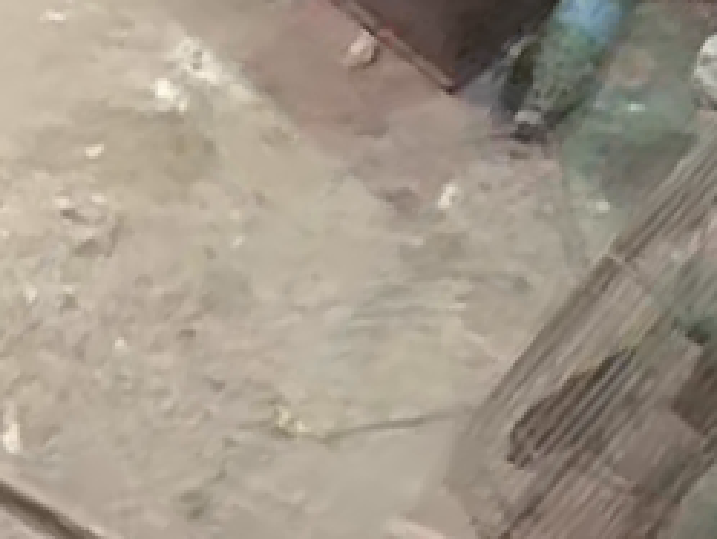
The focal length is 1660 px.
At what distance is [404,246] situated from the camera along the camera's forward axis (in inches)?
59.11

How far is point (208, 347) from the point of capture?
4.736 ft

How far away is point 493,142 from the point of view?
1.536 m

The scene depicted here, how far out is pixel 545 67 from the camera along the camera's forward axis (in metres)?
1.546

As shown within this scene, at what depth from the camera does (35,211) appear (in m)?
1.512

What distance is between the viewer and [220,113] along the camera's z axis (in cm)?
154.8

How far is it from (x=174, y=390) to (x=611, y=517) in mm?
389

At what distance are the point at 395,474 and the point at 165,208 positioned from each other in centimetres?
33.4

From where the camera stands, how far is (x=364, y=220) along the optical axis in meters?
1.507

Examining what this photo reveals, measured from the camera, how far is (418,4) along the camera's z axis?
5.036 ft

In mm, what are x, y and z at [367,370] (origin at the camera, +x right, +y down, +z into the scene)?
(8, 87, 1448)

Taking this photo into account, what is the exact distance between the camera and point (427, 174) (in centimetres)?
152.0

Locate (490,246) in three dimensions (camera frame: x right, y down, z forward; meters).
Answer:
(0.121, -0.021, 1.506)

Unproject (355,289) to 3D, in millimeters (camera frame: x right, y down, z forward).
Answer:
(-2, 18, 1487)
